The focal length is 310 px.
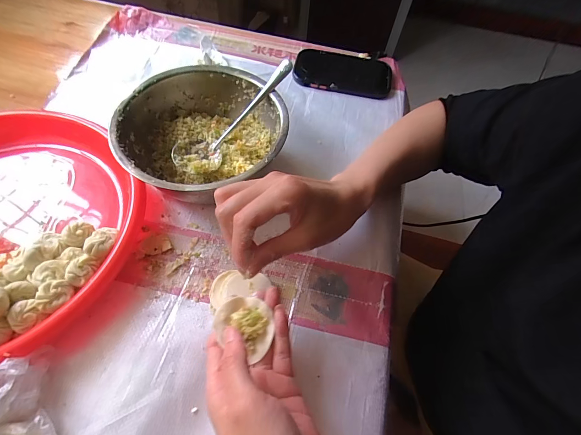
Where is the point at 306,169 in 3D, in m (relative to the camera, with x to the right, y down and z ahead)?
(0.020, -0.062, 0.401)

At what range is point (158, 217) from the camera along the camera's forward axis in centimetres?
35.4

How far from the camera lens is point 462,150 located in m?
0.35

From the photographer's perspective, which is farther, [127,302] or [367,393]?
[127,302]

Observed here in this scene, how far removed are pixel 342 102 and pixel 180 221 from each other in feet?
1.00

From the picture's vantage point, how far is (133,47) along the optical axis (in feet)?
1.69

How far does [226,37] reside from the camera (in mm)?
541

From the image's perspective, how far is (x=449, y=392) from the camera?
37.6 centimetres

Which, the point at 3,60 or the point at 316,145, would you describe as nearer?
the point at 316,145

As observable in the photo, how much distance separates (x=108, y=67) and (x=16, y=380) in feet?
1.46

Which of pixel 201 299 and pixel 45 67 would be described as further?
pixel 45 67

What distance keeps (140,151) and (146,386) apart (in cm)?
25.0

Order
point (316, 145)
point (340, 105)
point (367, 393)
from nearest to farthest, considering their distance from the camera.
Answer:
point (367, 393), point (316, 145), point (340, 105)

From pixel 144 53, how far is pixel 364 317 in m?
0.52

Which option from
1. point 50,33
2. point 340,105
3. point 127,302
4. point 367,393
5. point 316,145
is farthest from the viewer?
point 50,33

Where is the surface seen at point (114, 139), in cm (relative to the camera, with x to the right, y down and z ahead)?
(-17.8, -7.9, 31.0)

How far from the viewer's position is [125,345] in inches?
10.99

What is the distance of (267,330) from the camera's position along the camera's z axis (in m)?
0.25

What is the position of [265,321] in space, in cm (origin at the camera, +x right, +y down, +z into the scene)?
(-2.1, 8.7, 25.7)

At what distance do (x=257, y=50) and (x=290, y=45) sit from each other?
2.41 inches

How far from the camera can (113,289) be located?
0.31 meters

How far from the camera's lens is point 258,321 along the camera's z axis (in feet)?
0.84

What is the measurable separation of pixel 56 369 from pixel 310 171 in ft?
1.08
